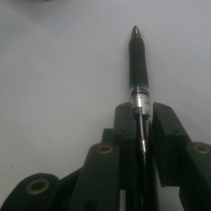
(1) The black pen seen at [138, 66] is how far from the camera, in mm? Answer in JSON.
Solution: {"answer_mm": 111}
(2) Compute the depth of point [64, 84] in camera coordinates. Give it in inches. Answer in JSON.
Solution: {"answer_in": 5.1}
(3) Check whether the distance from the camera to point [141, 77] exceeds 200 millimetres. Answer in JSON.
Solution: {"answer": false}
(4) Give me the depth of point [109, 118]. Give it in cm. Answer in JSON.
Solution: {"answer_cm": 11.5}
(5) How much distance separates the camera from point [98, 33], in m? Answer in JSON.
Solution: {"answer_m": 0.148}
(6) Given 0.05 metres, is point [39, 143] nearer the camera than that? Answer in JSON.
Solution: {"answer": false}
